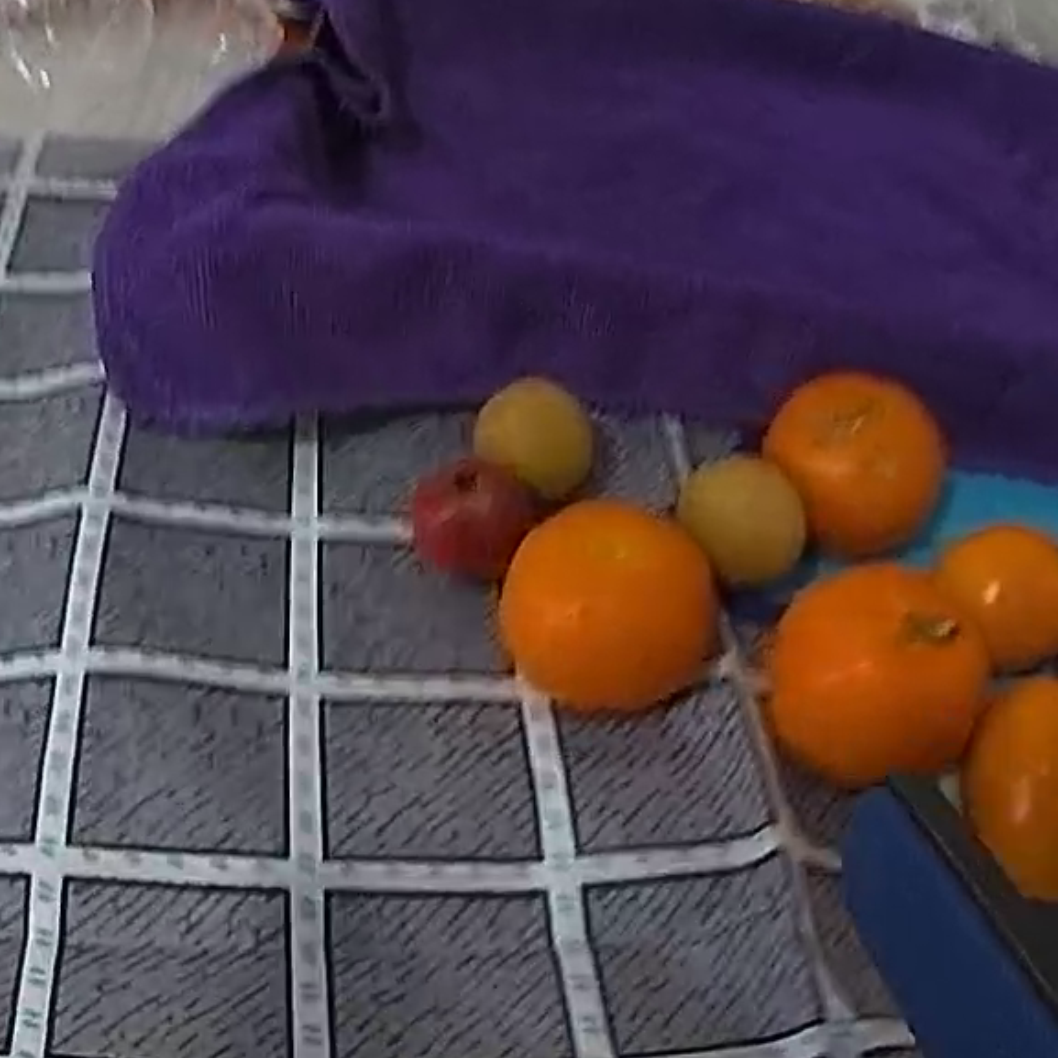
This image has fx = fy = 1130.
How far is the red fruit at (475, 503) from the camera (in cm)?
21.5
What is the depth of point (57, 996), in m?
0.152
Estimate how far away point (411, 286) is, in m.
0.239
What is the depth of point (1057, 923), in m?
0.077
